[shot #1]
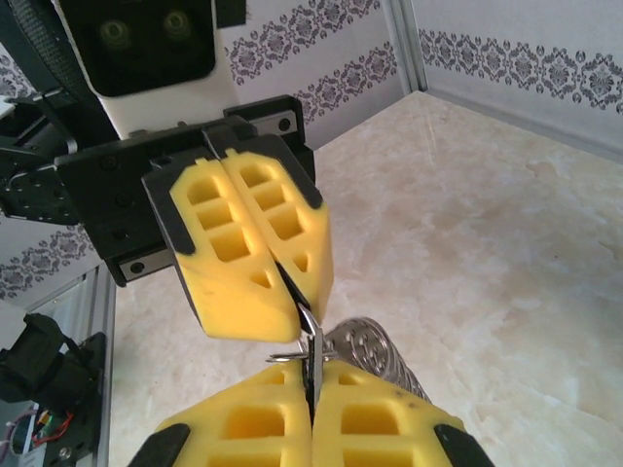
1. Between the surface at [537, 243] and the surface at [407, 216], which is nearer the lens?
The surface at [537, 243].
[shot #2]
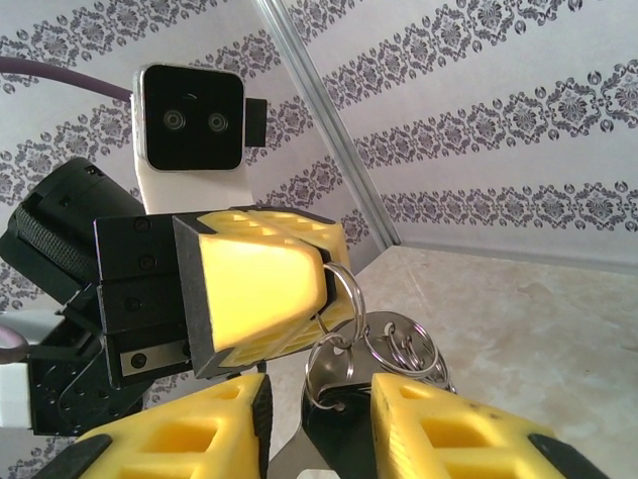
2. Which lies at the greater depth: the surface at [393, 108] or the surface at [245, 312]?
The surface at [393, 108].
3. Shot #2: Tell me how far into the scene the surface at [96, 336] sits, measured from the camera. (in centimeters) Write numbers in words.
Twenty-four centimetres.
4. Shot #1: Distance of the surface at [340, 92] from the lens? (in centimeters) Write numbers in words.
Seventy-nine centimetres.
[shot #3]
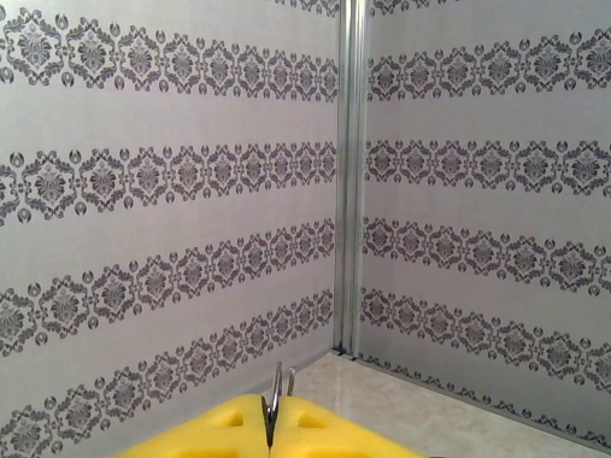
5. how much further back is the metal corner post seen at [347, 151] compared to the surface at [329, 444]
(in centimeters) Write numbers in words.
Seventy-eight centimetres.
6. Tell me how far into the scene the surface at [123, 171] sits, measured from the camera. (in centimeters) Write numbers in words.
Fifty-four centimetres.
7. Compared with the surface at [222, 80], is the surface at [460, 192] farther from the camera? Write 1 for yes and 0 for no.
1
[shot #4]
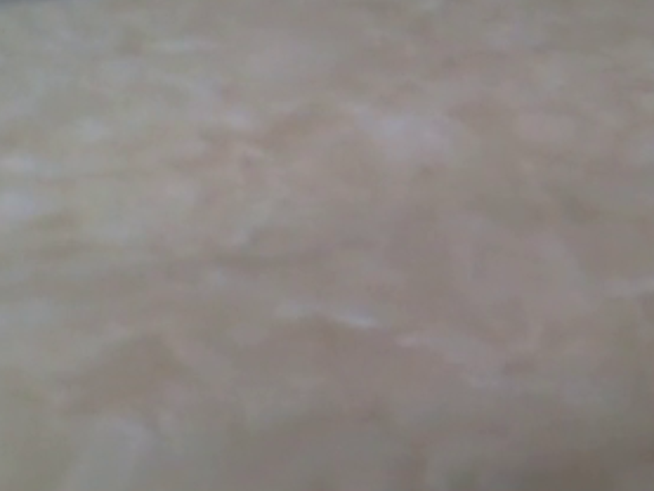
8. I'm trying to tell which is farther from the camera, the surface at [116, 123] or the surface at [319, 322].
The surface at [116, 123].
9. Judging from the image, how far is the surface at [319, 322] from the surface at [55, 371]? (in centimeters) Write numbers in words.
Eight centimetres.
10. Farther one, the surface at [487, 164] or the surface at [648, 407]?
The surface at [487, 164].
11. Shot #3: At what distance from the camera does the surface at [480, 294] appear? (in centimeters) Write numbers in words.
Seventy-six centimetres.
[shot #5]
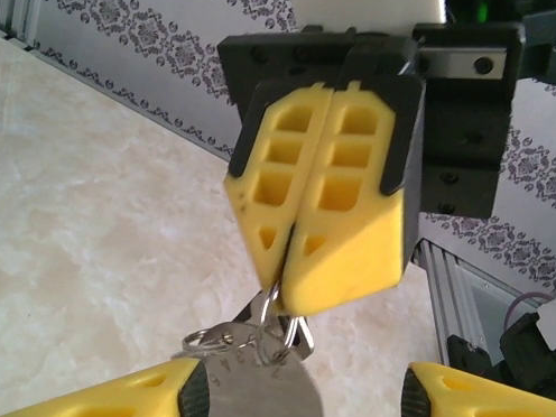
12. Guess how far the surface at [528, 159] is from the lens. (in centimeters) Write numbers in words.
Sixty-six centimetres.
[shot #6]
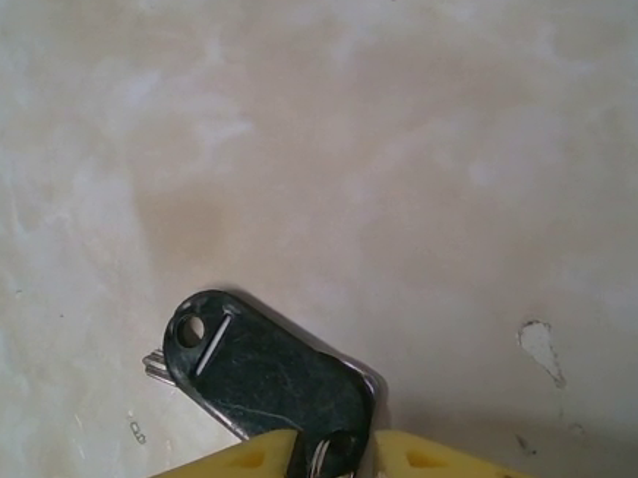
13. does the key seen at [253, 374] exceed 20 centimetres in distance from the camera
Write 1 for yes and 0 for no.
0
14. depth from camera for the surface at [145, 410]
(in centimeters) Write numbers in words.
Twelve centimetres.
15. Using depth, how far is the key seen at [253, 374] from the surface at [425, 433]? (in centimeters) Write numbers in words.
Three centimetres.
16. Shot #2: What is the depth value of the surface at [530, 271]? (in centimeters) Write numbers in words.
Fifty-seven centimetres.
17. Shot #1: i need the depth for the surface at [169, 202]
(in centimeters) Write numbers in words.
Twelve centimetres.
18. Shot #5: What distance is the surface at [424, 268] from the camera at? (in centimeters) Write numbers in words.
Seventy-two centimetres.
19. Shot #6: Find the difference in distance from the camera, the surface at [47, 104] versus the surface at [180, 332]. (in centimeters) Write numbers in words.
Three centimetres.
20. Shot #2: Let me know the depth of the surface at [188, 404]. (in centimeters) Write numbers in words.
Seven centimetres.
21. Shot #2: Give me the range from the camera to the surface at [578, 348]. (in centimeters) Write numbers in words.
Forty-two centimetres.
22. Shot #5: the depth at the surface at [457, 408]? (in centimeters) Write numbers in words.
Seven centimetres.
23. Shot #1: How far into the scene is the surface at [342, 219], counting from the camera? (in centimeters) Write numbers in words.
Fifty-nine centimetres.
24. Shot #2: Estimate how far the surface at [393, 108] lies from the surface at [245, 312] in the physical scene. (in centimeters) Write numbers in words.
Sixty-four centimetres.
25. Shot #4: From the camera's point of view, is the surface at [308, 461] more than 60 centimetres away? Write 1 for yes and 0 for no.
0
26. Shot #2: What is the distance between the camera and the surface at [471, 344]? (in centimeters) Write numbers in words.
Fifty centimetres.
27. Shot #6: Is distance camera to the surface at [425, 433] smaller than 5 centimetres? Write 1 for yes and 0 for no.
0
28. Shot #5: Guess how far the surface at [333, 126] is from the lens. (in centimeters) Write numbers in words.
Twelve centimetres.
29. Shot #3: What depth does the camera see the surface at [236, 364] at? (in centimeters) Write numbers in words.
Seventy-two centimetres.
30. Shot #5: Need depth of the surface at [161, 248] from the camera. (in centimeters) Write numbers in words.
Forty-seven centimetres.
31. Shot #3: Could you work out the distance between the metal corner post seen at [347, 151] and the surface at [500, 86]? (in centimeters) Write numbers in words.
Twenty-six centimetres.
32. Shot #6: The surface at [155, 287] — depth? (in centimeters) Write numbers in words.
Thirteen centimetres.
